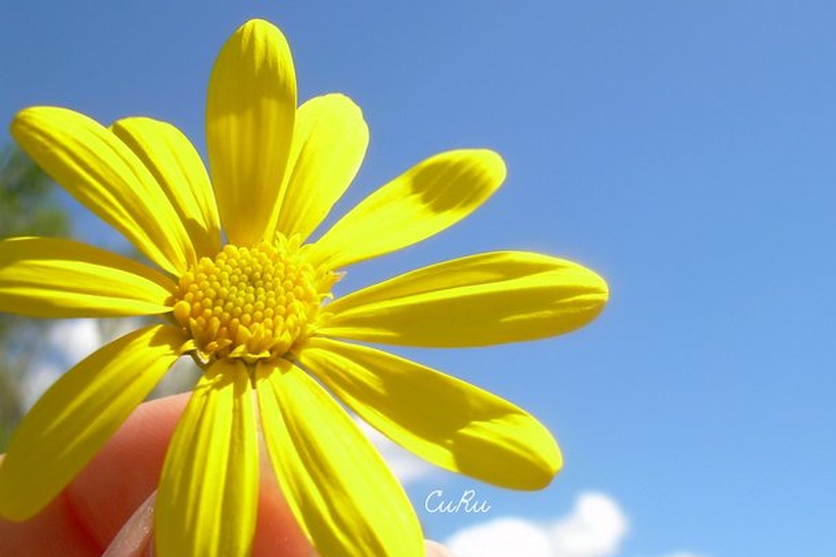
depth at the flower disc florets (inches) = 4.5
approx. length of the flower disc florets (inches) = 0.5
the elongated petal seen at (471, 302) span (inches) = 0.8
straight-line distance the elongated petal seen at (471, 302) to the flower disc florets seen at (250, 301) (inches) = 0.6
